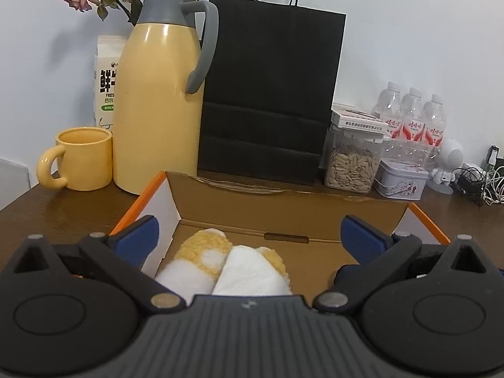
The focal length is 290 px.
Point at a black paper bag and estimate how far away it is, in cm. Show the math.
Location: (270, 82)
Endpoints: (252, 176), (278, 4)
Apparent size = sqrt((278 - 252)^2 + (176 - 4)^2) = 174 px
True size: about 32.3 cm
Depth = focal length * true size / apparent size = 290 * 32.3 / 174 = 53.8 cm
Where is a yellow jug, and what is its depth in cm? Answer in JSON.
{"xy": [163, 66], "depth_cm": 35.7}
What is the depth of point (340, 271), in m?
0.270
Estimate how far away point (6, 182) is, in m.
0.710
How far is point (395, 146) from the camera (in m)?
0.577
